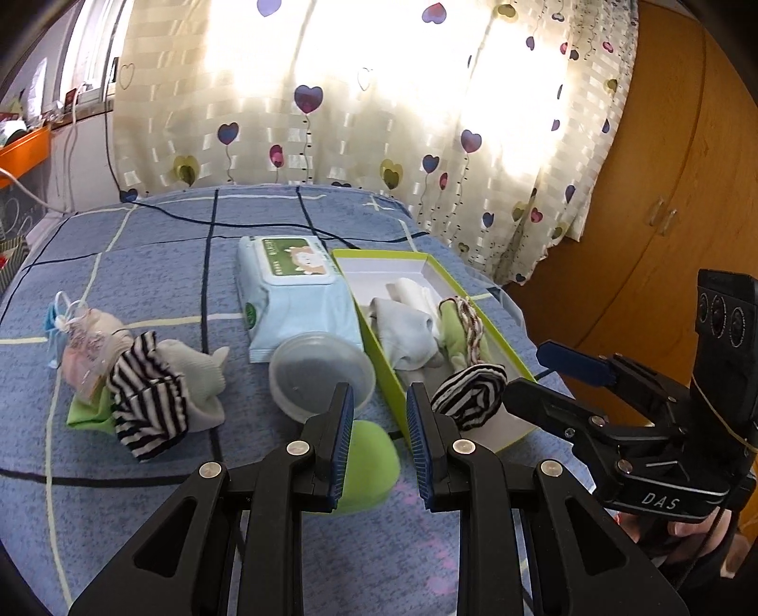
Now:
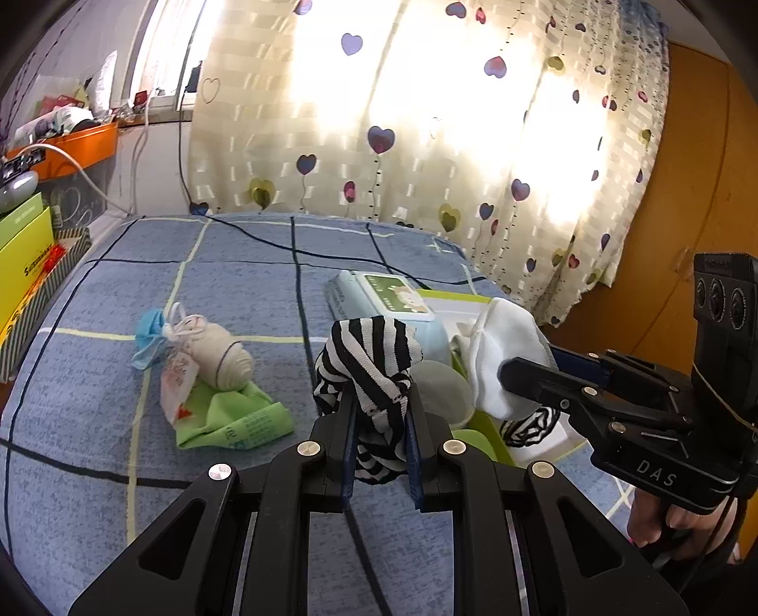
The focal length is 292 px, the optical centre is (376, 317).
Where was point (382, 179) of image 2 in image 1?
[312, 140]
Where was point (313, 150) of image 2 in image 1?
[234, 118]
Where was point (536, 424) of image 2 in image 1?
[474, 404]
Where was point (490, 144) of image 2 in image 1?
[431, 93]
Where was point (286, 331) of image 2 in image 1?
[184, 311]
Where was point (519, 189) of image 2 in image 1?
[470, 140]
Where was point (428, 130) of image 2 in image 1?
[358, 81]
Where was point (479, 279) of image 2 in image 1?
[419, 235]
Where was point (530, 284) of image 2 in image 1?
[489, 240]
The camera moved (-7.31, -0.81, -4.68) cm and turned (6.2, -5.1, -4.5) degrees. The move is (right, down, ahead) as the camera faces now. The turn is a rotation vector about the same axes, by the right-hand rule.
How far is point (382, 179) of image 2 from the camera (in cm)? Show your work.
Match in image 1: (312, 140)
Lens distortion: too large to triangulate
Depth ≈ 62.9 cm
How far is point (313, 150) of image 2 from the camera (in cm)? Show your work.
Match in image 1: (234, 118)
Lens distortion: too large to triangulate
Depth ≈ 51.0 cm
